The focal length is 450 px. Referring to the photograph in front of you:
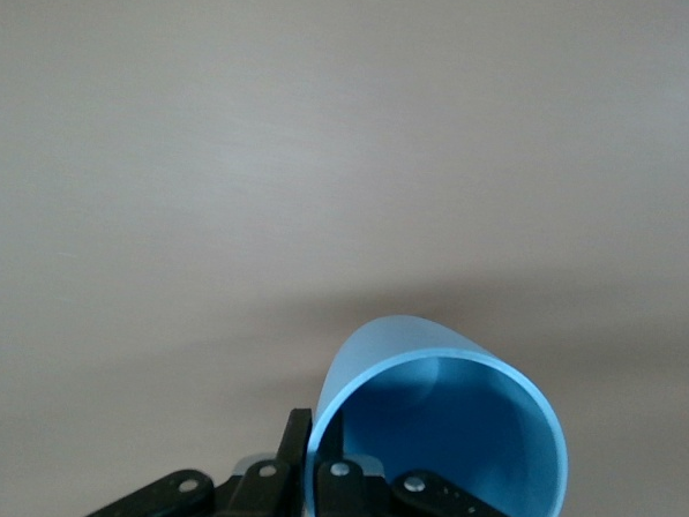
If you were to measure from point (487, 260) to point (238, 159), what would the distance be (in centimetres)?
19.6

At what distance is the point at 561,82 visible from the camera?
12.53 inches

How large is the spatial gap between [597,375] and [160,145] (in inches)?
14.55

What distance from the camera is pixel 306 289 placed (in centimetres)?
33.2

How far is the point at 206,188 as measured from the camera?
0.322m

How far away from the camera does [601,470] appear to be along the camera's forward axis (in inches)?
13.92

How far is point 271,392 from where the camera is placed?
341mm

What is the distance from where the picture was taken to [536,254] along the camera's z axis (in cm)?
33.3

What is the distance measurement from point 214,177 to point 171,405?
6.98 inches

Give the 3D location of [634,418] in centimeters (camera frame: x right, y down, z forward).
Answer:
(22.9, 12.6, 34.9)

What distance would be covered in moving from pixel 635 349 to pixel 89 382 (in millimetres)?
420

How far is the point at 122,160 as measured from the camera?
0.318 m

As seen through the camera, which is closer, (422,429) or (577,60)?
(422,429)

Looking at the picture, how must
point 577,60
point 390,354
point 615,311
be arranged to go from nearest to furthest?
point 390,354 < point 577,60 < point 615,311

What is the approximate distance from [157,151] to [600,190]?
323 millimetres

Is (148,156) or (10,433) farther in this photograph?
(10,433)

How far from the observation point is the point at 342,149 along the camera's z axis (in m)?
0.321

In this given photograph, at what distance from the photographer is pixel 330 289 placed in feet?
1.091

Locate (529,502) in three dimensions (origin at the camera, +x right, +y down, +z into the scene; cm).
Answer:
(6.2, 8.2, 14.8)

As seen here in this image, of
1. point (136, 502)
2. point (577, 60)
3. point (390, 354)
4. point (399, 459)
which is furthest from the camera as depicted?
point (577, 60)

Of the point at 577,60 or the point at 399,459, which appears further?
the point at 577,60

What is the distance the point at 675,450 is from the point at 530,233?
0.216m

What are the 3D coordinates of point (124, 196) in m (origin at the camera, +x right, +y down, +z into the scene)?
(-0.159, -0.044, 0.321)
